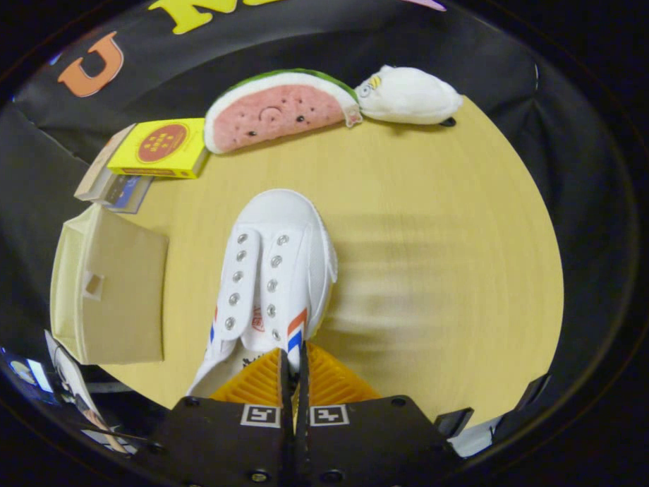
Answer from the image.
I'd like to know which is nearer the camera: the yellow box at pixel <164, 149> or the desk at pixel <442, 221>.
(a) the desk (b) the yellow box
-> (a) the desk
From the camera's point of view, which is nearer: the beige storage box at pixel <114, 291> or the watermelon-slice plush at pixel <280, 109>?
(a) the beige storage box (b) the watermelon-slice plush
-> (a) the beige storage box
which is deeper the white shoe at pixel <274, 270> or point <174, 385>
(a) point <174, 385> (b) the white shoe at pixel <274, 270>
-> (a) point <174, 385>
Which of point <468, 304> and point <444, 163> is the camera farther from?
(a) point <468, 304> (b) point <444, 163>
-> (b) point <444, 163>
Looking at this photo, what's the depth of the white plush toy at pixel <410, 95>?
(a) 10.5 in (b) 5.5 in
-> (a) 10.5 in
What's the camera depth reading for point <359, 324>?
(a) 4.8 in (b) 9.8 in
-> (b) 9.8 in
